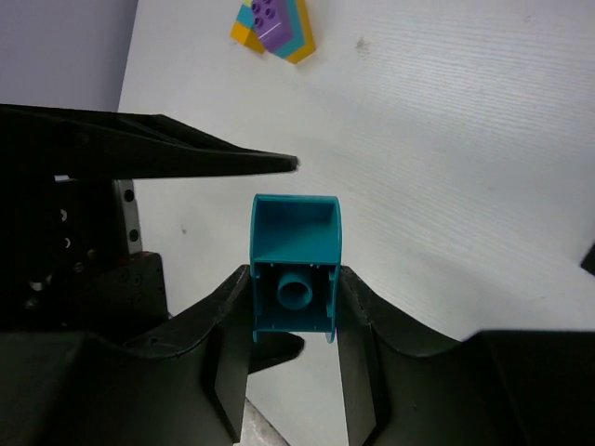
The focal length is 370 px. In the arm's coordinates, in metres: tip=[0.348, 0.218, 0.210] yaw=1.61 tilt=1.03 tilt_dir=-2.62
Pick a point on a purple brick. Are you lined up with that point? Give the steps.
Purple brick: pixel (273, 30)
Going straight down, the gripper lands at: (294, 272)
Offset right in the image ≈ -0.145 m
Offset up in the image ≈ 0.212 m
Image right, in the arm's axes = (cos(yaw), sin(yaw)) = (cos(1.61), sin(1.61)) = (-0.039, 0.999)
Image up, in the arm's axes = (-sin(yaw), cos(yaw)) = (-0.999, -0.039)
Move = offset right × image right + offset up × image up = -0.145 × (-0.039, 0.999) + 0.212 × (-0.999, -0.039) = (-0.206, -0.153) m
New position = tip + move = (0.348, 0.218) + (-0.206, -0.153) = (0.142, 0.065) m
Distance to move = √((-0.206)² + (-0.153)²) = 0.257 m
Lined up (within 0.02 m)? 0.257 ≥ 0.02, so no
